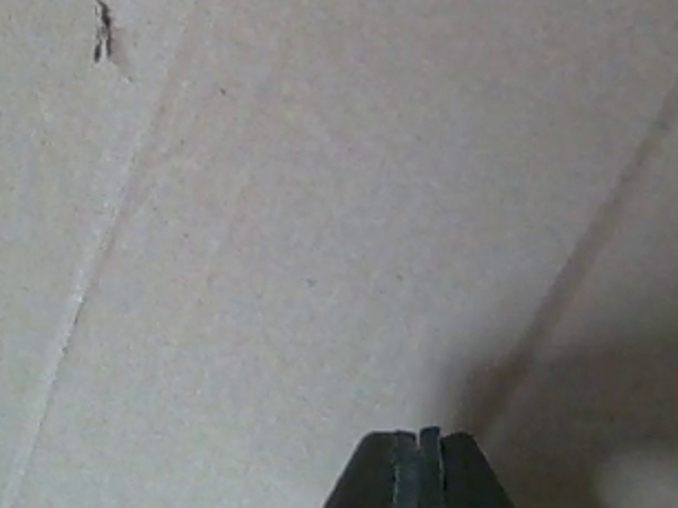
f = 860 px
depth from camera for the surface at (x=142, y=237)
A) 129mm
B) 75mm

A

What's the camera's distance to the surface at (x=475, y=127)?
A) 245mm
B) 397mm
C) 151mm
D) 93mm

D

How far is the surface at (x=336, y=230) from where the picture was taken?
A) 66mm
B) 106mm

B

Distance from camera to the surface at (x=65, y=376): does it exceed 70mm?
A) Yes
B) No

A

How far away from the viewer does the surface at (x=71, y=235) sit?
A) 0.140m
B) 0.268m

A

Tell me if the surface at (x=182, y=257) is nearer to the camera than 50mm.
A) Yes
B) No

B

